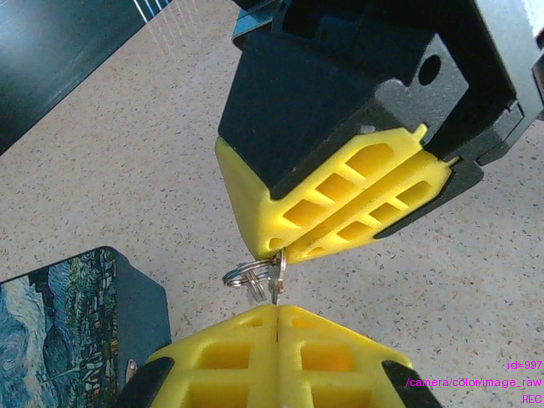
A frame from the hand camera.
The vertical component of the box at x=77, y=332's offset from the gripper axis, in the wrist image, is 3.2 inches down.
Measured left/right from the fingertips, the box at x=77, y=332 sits 4.5 inches to the left.
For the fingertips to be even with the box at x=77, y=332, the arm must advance 2.6 inches.
